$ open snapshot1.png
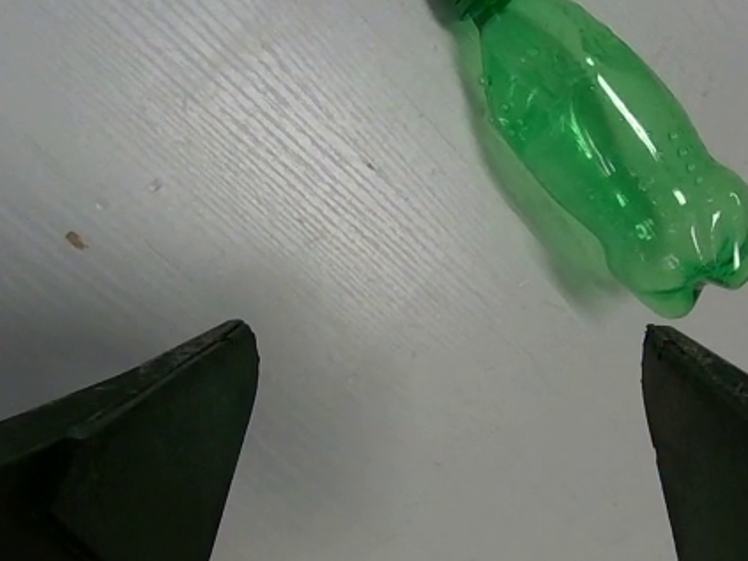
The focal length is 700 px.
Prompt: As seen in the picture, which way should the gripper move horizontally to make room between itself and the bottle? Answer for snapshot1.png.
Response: Left

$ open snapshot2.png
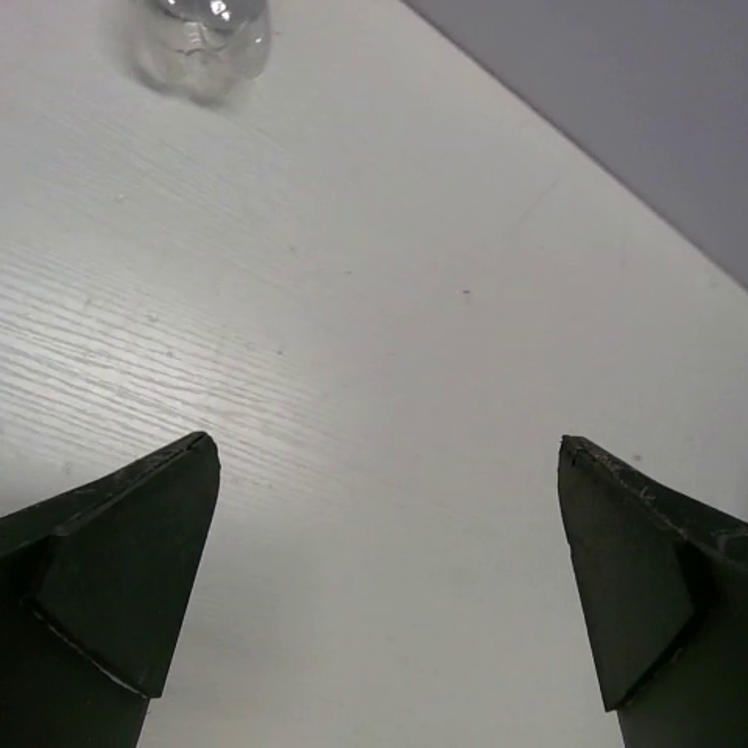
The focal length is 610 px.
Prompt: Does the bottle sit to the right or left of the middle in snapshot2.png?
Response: Left

